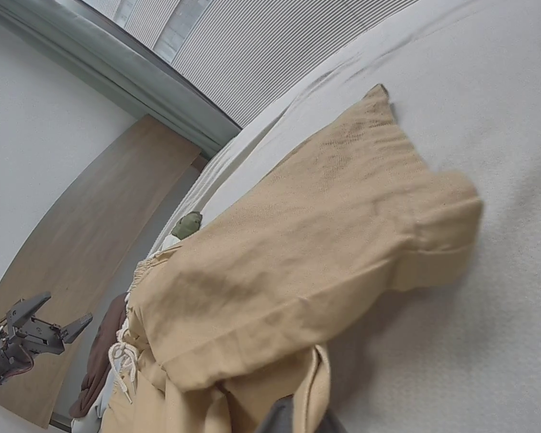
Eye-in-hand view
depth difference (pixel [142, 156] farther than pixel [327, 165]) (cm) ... 106.1
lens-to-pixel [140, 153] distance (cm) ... 121.7
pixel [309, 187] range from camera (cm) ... 14.2
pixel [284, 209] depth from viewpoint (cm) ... 12.5
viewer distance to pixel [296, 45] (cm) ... 102.1
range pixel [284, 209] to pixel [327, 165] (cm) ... 4.9
